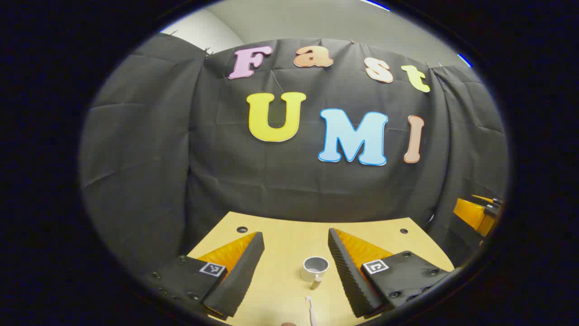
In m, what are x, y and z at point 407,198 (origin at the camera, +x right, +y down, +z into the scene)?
(0.800, 0.263, 0.710)

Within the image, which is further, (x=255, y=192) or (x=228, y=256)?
(x=255, y=192)

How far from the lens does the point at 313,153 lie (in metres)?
0.77

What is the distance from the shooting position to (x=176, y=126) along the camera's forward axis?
0.71 m

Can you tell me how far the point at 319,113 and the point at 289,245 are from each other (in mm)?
791

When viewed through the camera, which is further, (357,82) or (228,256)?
(357,82)

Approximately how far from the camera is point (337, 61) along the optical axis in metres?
0.70

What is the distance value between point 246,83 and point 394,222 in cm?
143.0

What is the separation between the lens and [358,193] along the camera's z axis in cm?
74.3

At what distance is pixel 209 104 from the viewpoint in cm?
81.5

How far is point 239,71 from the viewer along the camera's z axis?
785mm

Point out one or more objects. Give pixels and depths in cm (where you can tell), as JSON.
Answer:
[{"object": "white toothbrush", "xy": [311, 311]}, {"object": "small white cup", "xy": [315, 267], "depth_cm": 39.9}]

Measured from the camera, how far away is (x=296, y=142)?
0.77 metres

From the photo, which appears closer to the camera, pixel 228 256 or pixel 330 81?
pixel 228 256

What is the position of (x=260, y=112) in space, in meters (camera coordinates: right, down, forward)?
(-0.173, -0.342, 0.779)

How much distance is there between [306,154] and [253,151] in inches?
11.62

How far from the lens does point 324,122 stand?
75.9 cm

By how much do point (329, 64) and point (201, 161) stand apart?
3.750 ft
